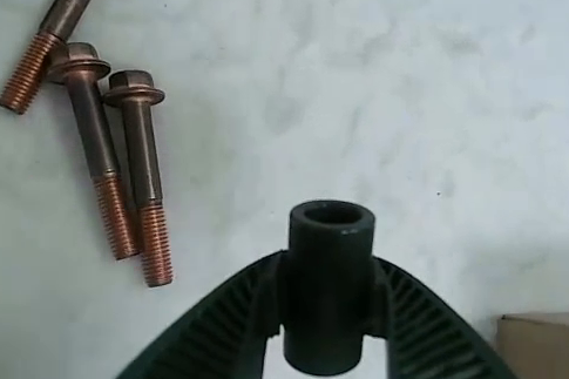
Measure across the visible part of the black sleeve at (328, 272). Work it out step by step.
Real span ≈ 4.3 cm
Opposite edges: (328, 200), (328, 376)
Apparent span = 376 − 200 = 176 px
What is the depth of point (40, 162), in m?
0.19
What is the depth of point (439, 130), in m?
0.22
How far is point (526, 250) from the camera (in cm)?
22.6
